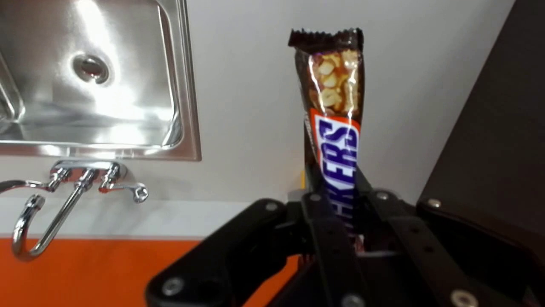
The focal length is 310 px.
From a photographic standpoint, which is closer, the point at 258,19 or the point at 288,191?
the point at 258,19

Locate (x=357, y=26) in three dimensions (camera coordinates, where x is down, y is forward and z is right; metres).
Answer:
(-0.210, 0.512, 0.136)

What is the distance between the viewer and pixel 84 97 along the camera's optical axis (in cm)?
68.7

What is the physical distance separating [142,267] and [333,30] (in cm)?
57.2

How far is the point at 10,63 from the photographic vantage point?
636mm

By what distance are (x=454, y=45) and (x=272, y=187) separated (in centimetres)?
45.5

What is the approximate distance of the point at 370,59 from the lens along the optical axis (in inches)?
21.55

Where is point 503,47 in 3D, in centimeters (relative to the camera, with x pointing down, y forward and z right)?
(-17.9, 52.1, 38.1)

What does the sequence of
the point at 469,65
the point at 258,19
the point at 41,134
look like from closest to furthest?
1. the point at 258,19
2. the point at 469,65
3. the point at 41,134

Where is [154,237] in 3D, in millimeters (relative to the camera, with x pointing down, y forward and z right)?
(178, 672, -259)

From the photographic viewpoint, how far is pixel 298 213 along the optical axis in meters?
0.126

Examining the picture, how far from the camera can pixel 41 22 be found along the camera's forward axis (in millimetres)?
593

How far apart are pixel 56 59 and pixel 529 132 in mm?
863

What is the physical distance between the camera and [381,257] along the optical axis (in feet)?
0.314

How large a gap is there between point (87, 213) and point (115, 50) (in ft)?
1.191

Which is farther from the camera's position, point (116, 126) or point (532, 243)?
point (116, 126)

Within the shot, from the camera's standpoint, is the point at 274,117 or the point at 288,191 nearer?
the point at 274,117

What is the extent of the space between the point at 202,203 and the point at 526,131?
2.099ft

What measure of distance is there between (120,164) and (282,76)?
1.313 ft

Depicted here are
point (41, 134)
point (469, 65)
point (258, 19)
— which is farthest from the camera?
point (41, 134)

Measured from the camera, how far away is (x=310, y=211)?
118mm

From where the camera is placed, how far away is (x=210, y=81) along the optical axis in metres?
0.567

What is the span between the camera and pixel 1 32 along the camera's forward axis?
1.971 feet
